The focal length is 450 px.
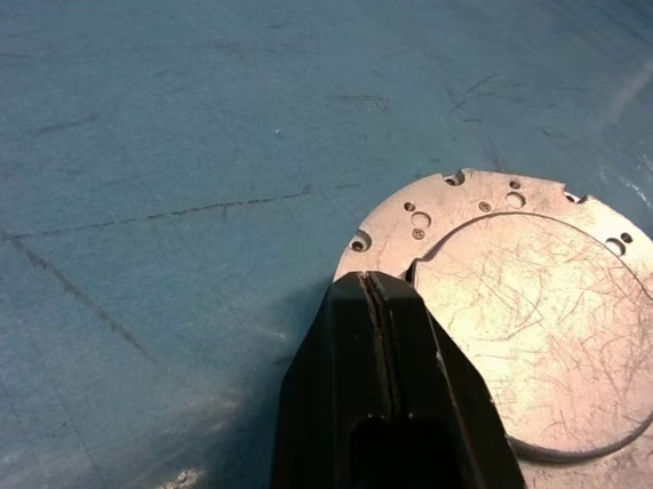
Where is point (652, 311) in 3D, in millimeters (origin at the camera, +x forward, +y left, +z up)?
(108, -78, -16)

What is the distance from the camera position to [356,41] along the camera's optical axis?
0.835 ft

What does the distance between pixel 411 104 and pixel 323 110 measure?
5.4cm

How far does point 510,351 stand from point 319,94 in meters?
0.15

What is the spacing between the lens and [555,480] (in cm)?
8.8

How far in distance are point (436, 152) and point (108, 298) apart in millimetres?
156

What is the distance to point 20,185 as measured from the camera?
0.13m

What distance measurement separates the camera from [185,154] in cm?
16.2

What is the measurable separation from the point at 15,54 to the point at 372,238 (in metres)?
0.15

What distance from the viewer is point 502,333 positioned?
0.10m

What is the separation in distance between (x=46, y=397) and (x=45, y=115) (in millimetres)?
99

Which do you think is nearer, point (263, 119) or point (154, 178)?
point (154, 178)

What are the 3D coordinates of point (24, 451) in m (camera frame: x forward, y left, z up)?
(0.096, 0.065, -0.045)

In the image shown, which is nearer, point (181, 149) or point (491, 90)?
point (181, 149)

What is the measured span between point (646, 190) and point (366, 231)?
231 mm

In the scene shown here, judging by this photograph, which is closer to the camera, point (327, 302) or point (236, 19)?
point (327, 302)

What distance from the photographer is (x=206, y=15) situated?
8.73 inches

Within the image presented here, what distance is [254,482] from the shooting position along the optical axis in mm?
108

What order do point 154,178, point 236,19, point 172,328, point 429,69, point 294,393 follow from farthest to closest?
point 429,69, point 236,19, point 154,178, point 172,328, point 294,393

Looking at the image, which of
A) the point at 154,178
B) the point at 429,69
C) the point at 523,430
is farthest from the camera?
the point at 429,69

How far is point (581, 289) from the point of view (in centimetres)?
10.9

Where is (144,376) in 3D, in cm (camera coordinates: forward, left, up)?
(11.4, 4.6, -3.3)

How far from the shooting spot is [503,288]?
0.353 feet
